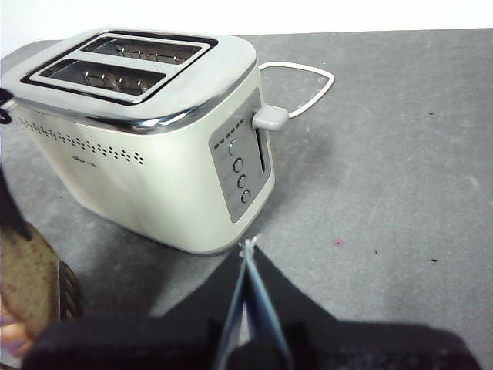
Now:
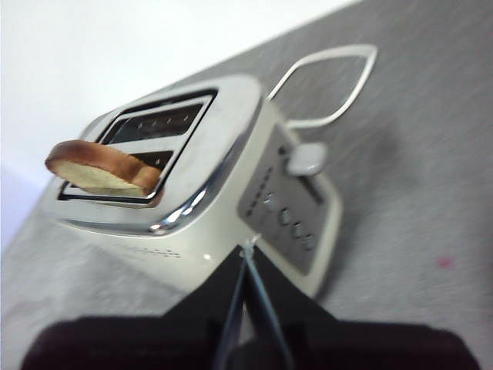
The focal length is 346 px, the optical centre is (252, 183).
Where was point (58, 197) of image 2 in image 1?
[22, 81]
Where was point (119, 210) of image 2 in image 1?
[101, 103]
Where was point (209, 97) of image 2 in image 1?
[208, 45]
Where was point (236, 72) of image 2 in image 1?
hidden
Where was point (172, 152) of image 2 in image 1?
[164, 74]
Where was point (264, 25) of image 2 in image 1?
[248, 19]
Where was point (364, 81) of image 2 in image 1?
[318, 97]
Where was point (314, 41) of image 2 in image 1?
[287, 51]
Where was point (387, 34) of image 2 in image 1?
[346, 69]
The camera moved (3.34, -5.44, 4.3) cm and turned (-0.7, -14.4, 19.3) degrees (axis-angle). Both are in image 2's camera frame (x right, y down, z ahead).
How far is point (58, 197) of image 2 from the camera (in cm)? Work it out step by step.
Match in image 1: (22, 81)
Lens distortion: small
Corrected for the turn = (22, 81) rotated by (0.7, 14.4, -19.3) degrees = (112, 148)
Disparity in x = 112 - 58 = 54 px
Pixels from centre = 112 - 252 = -140 px
Depth = (focal length × move right - pixels from centre × move ahead) / disparity = (346 × 3.34 - (-140) × 4.3) / 54 = (1155.64 - (-602)) / 54 = 1757.64 / 54 = 32.5 cm
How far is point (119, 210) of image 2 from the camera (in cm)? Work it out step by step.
Match in image 1: (101, 103)
Lens distortion: small
Corrected for the turn = (101, 103) rotated by (0.7, 14.4, -19.3) degrees = (178, 142)
Disparity in y = 142 - 210 = -68 px
Pixels from centre = 142 - 183 = -41 px
Depth = (focal length × move down - pixels from centre × move ahead) / disparity = (346 × (-5.44) - (-41) × 4.3) / (-68) = (-1882.24 - (-176.3)) / (-68) = -1705.94 / (-68) = 25.1 cm
